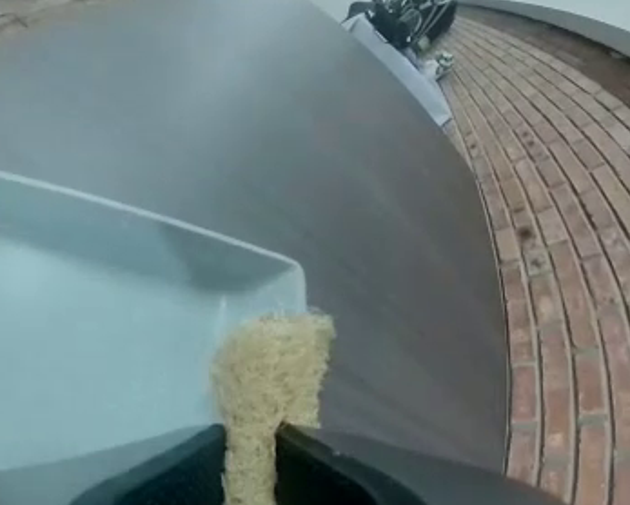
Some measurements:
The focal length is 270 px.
Of point (53, 209) and point (213, 309), the one nearer the lens is point (53, 209).
The z-distance from the camera to point (295, 342) is 3.9 inches.
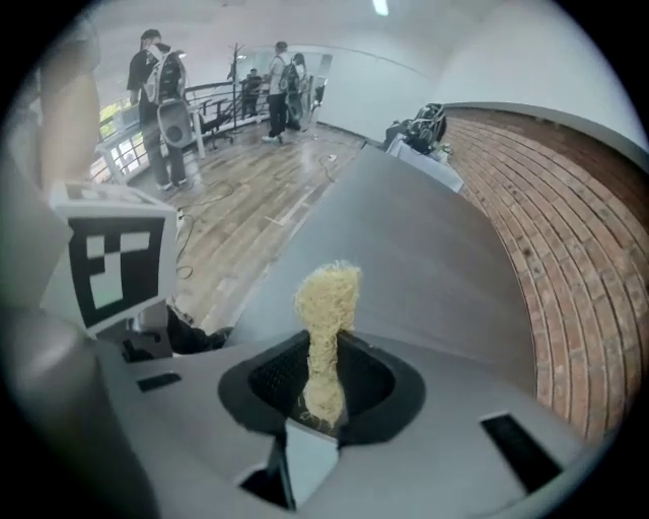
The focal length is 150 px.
Of point (381, 254) and point (229, 160), the one nearer the lens is point (381, 254).
The z-distance from the camera to point (428, 319) is 7.9 inches.
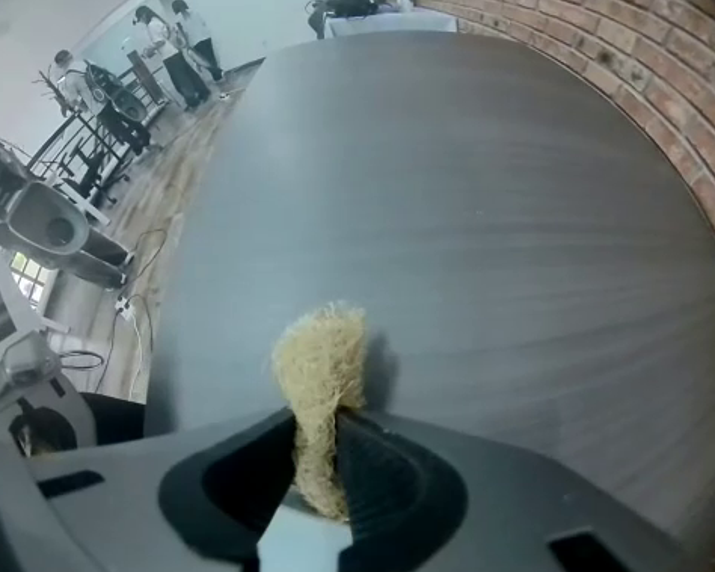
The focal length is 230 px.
Of point (293, 352) and point (204, 193), the one nearer the lens is point (293, 352).
The z-distance from the camera to point (148, 153) is 72.4 inches.
